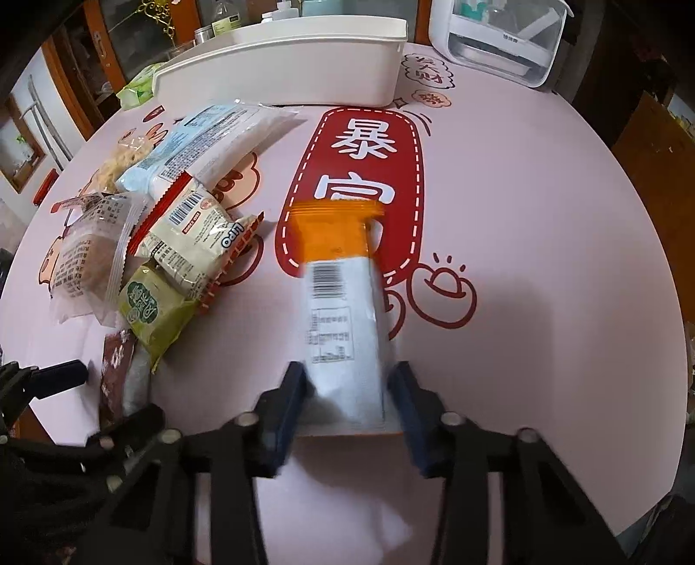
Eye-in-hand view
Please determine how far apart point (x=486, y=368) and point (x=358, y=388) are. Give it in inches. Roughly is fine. 3 in
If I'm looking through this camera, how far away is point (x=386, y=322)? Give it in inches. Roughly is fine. 5 in
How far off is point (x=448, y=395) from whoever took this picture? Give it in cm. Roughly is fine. 12 cm
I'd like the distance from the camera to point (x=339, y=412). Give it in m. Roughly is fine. 0.10 m
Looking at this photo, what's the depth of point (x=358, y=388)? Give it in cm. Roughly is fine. 11 cm
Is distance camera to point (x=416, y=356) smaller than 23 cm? yep
